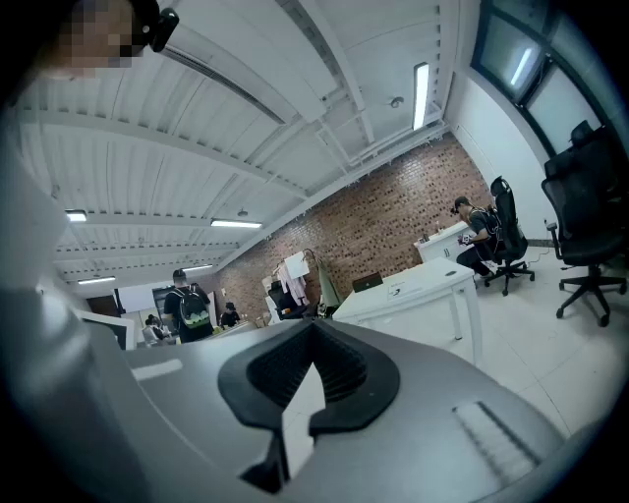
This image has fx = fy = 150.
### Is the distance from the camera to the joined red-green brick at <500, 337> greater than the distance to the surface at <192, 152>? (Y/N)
I don't see any joined red-green brick in this image.

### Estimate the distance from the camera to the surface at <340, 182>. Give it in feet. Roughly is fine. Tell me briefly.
Its depth is about 10 ft.

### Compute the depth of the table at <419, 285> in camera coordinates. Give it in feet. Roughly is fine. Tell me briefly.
The depth is 2 ft.

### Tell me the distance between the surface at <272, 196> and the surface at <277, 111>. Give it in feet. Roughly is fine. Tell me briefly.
Straight line: 7 ft.

